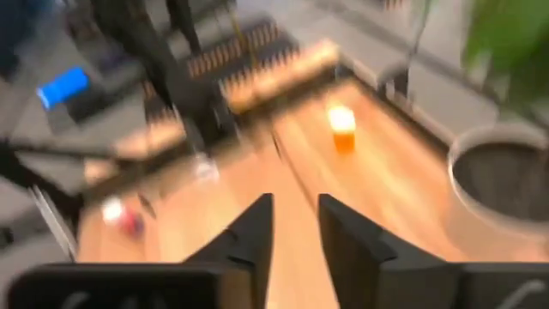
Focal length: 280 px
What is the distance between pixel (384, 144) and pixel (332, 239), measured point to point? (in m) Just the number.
0.502
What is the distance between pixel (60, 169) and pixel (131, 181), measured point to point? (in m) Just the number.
0.167
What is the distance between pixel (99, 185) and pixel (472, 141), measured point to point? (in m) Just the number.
0.746
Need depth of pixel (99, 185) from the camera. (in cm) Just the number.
66.7
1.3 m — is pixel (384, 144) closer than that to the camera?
Yep
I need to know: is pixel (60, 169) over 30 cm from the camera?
Yep
